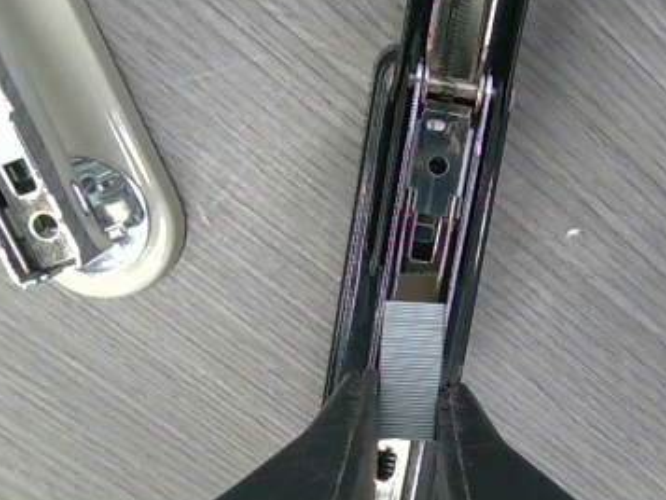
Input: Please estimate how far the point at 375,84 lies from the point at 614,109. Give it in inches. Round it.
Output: 2 inches.
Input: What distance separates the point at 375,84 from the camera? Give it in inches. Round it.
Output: 6 inches.
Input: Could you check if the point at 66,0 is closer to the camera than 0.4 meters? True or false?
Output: True.
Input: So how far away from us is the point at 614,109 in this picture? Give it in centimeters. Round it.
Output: 17 centimeters.
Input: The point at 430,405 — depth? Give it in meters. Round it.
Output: 0.15 meters.
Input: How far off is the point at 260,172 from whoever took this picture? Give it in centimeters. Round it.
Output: 18 centimeters.
